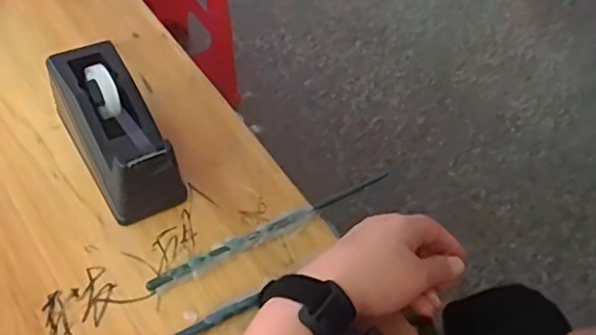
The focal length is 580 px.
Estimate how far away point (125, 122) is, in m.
0.453
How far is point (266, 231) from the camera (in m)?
0.470
